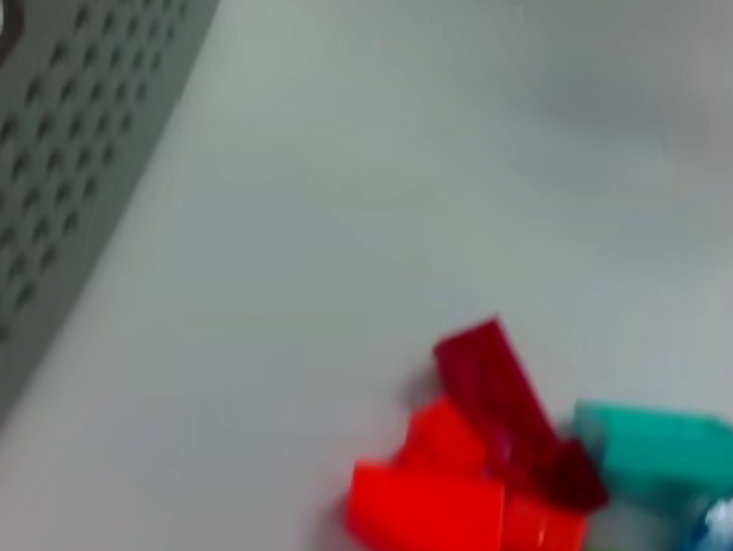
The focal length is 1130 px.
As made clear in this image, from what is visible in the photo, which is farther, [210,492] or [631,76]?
[631,76]

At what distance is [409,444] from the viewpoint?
24.8 cm

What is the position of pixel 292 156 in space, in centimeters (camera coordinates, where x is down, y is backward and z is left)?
(-3.2, -30.4, 2.0)

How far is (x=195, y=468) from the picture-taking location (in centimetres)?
25.1

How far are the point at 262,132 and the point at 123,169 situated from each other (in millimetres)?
54

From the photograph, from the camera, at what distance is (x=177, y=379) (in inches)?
10.35

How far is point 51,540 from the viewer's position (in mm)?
239

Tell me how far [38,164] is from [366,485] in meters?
0.09

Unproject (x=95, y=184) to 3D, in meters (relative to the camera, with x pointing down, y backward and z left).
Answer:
(-0.020, -0.247, 0.060)

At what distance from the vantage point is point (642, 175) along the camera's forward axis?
308 mm

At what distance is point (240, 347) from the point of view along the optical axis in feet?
0.88

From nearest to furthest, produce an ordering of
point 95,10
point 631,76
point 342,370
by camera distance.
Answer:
point 95,10
point 342,370
point 631,76

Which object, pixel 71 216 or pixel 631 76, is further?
pixel 631 76

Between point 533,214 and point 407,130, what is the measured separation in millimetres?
42

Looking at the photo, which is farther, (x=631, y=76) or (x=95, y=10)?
(x=631, y=76)

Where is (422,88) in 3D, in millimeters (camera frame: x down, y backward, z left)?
(-53, -321, -16)

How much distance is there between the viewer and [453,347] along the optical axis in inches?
10.21

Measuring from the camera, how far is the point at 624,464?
0.23m

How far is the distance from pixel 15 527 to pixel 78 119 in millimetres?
89

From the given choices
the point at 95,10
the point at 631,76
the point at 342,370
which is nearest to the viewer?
the point at 95,10

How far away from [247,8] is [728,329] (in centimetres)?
16.2

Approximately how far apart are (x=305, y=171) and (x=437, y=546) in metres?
0.11

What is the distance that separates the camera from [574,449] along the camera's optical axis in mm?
245
